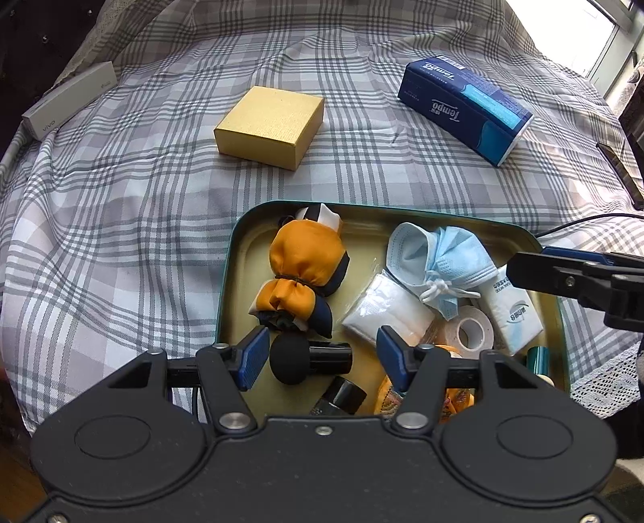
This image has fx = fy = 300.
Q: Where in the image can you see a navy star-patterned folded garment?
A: The camera can't see the navy star-patterned folded garment from here.
Q: Tell me how much more distant point (223, 76) is than point (419, 362). Roughly is fine.
A: 262 mm.
